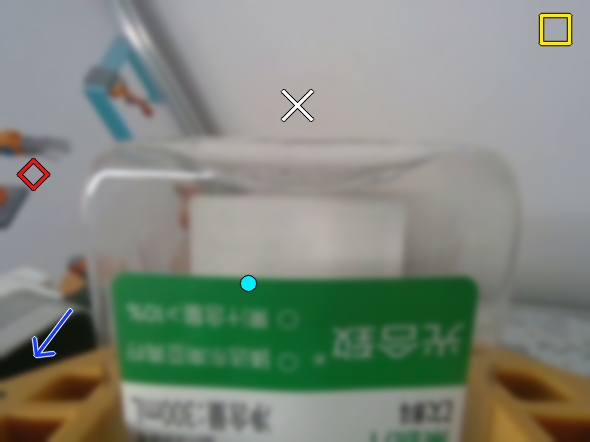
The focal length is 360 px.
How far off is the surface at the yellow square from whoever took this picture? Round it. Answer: 0.41 metres
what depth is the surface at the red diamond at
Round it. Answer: 0.64 metres
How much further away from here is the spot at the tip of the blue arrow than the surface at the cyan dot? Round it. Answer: 0.04 metres
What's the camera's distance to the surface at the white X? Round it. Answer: 0.70 metres
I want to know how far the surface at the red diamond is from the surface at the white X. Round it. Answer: 0.49 metres
